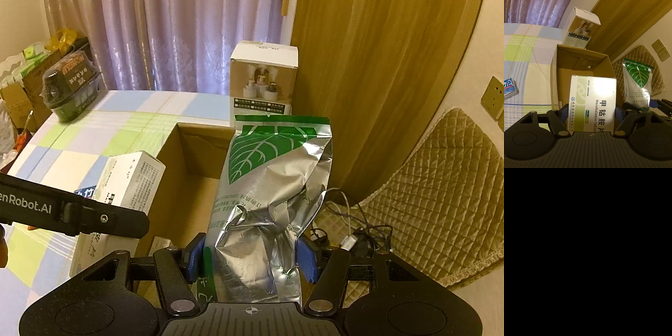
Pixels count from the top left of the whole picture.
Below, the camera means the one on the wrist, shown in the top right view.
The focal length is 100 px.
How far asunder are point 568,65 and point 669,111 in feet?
1.234

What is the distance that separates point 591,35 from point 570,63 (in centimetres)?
18.9

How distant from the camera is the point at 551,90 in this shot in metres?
0.310

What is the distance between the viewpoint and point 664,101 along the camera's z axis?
17.3cm

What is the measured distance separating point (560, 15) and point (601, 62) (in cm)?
119.7

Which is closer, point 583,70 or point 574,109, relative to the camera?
point 574,109

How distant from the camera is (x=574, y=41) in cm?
45.3

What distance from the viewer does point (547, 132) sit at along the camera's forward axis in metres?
0.059

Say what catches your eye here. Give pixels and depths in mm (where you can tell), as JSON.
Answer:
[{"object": "small blue packet", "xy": [505, 89]}, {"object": "bag", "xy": [637, 85], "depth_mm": 178}, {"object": "open cardboard box", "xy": [553, 77]}, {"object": "tall white product box", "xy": [581, 32], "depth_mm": 408}]

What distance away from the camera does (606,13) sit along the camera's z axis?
0.462 meters

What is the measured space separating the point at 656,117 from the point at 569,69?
0.381m

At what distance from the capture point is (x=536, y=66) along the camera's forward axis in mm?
344

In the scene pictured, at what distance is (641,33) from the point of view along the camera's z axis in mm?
650

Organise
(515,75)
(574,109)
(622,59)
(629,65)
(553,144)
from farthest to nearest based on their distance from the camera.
(622,59)
(515,75)
(629,65)
(574,109)
(553,144)

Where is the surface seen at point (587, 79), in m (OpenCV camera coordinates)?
(-0.001, -0.006, 0.144)

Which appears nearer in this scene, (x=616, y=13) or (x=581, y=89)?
(x=581, y=89)

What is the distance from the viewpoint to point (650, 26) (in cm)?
56.5

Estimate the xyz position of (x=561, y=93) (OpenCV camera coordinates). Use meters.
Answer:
(-0.099, 0.035, 0.352)
